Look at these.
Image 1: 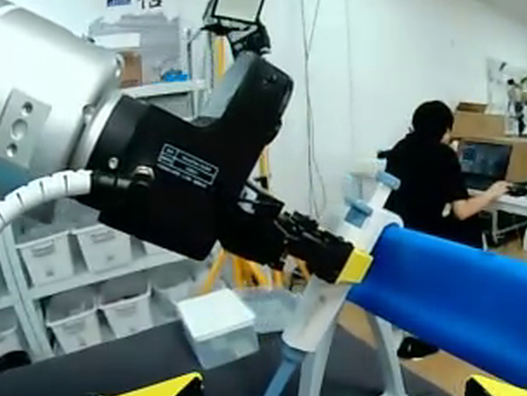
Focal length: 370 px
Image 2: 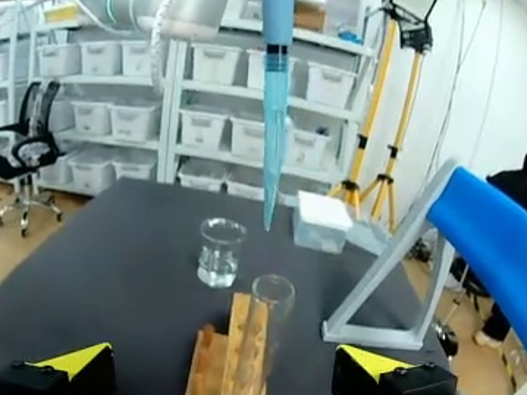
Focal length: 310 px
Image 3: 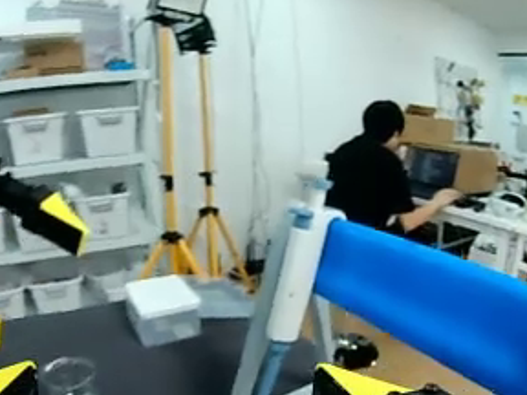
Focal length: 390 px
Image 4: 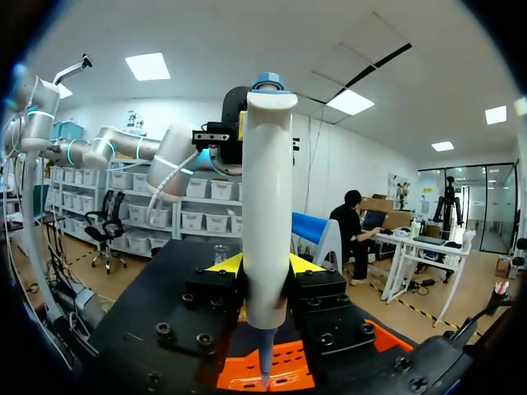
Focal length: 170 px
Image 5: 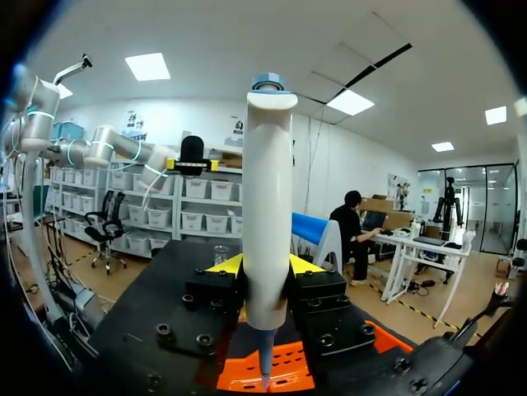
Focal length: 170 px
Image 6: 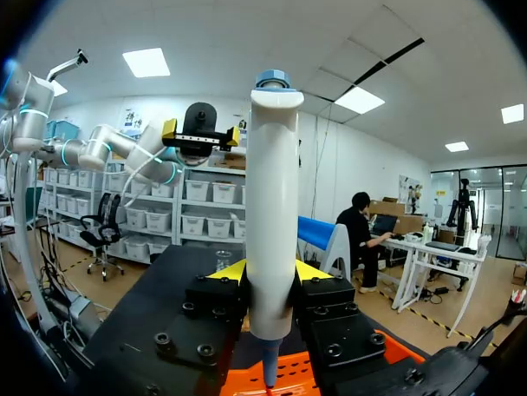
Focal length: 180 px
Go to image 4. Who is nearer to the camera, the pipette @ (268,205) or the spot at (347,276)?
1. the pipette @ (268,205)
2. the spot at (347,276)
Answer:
1. the pipette @ (268,205)
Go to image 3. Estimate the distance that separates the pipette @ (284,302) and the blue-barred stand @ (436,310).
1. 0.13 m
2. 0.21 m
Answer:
1. 0.13 m
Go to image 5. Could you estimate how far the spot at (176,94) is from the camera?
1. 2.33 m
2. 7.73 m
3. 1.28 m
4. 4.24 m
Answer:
1. 2.33 m
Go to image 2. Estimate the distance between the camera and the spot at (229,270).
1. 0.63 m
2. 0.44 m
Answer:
2. 0.44 m
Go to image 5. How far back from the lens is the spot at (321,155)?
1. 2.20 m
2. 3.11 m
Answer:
2. 3.11 m
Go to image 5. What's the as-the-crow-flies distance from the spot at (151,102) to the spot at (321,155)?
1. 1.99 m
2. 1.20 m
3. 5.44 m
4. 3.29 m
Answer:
4. 3.29 m
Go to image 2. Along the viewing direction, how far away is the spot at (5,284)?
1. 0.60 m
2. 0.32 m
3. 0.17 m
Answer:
2. 0.32 m
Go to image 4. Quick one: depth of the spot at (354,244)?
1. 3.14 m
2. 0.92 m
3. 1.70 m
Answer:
3. 1.70 m
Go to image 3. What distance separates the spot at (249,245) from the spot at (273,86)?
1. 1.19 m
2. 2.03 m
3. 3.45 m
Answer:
1. 1.19 m
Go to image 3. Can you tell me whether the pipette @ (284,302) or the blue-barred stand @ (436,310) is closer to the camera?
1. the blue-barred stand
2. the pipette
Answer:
1. the blue-barred stand
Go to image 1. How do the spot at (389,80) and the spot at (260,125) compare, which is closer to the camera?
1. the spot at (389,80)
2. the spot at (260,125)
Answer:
2. the spot at (260,125)
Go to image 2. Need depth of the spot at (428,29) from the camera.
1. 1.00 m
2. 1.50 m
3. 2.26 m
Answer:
2. 1.50 m
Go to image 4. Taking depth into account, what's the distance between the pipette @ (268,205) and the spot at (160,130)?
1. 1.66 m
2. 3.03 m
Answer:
2. 3.03 m
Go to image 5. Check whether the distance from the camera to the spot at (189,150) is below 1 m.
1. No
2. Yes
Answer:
2. Yes
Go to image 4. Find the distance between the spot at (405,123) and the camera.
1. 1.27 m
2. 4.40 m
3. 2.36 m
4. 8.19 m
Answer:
3. 2.36 m
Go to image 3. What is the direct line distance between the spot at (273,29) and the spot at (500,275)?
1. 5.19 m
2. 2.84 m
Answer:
2. 2.84 m
